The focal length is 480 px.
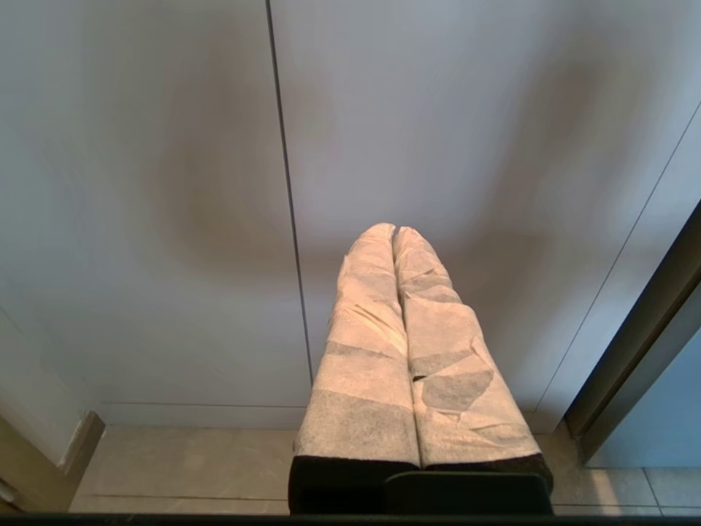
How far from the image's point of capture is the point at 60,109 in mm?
523

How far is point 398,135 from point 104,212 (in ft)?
1.293

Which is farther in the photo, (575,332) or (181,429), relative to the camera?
(181,429)

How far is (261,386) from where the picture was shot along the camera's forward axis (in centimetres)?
95.6

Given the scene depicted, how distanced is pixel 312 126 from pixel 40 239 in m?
0.419

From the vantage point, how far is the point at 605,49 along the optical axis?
1.583 ft

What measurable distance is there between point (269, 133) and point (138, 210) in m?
0.215

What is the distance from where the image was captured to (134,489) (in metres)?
0.982

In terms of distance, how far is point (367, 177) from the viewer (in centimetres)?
59.7

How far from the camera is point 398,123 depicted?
0.545 meters

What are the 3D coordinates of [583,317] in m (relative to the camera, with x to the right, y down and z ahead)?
(0.380, 0.089, 0.792)

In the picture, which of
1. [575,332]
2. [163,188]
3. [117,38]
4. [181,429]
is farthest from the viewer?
[181,429]

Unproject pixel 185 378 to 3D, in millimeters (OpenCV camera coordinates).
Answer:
(-327, 225, 933)

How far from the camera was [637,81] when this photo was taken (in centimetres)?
50.7

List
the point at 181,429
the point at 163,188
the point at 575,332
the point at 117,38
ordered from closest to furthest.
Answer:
the point at 117,38 → the point at 163,188 → the point at 575,332 → the point at 181,429

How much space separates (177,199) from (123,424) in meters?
0.697

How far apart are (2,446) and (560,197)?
3.065 ft

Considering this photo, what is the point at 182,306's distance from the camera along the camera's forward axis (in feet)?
2.529

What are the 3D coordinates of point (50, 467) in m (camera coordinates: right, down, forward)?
(-0.573, 0.390, 0.903)

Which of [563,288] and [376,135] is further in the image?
[563,288]

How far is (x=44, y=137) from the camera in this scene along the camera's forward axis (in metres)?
0.548

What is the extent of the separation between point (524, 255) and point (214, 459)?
2.531ft

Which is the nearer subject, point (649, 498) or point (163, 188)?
point (163, 188)
